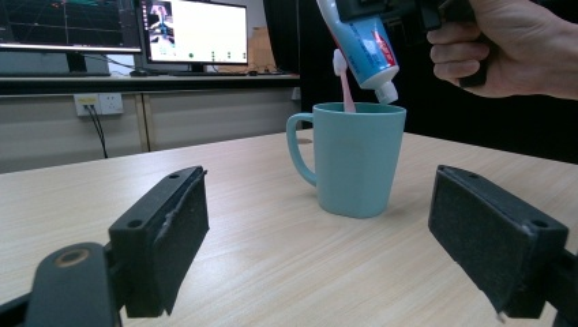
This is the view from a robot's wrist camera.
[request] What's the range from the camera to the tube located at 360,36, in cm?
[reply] 26.1
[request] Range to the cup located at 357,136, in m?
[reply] 0.251
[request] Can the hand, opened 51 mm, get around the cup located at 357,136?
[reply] no
